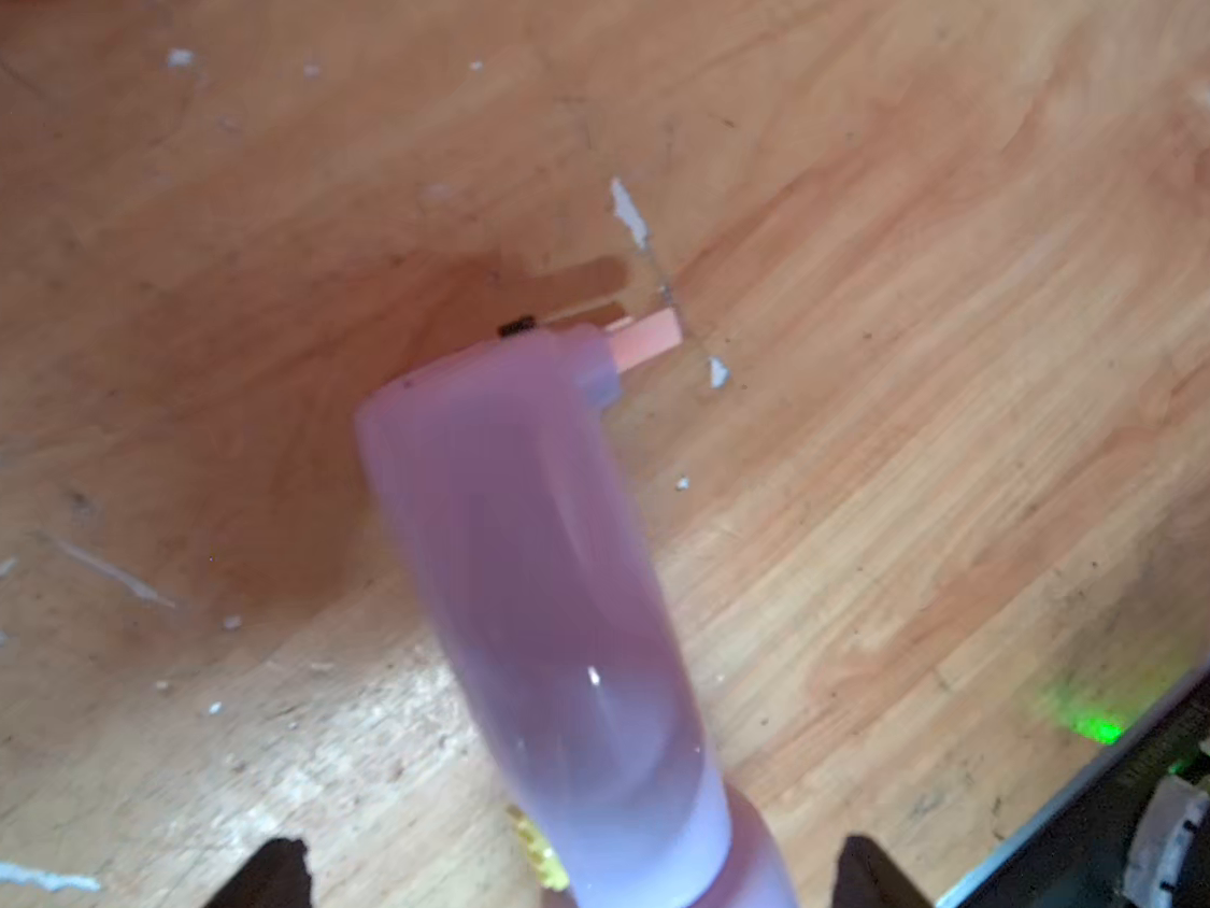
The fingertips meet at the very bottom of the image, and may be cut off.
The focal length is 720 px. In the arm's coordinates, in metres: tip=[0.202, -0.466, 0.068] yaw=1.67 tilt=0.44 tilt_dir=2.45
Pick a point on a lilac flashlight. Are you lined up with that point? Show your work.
Lilac flashlight: pixel (550, 622)
Spot straight below the gripper: (537, 808)
Gap right in the image ≈ 0.002 m
Gap up in the image ≈ 0.028 m
Image right, in the arm's axes = (cos(yaw), sin(yaw)) = (cos(1.67), sin(1.67)) = (-0.099, 0.995)
Image up, in the arm's axes = (-sin(yaw), cos(yaw)) = (-0.995, -0.099)
Move = gap right × image right + gap up × image up = 0.002 × (-0.099, 0.995) + 0.028 × (-0.995, -0.099) = (-0.028, -0.001) m
New position = tip + move = (0.202, -0.466) + (-0.028, -0.001) = (0.174, -0.467) m
Length of the move = √((-0.028)² + (-0.001)²) = 0.028 m
Lined up (within 0.02 m)? 0.028 ≥ 0.02, so no
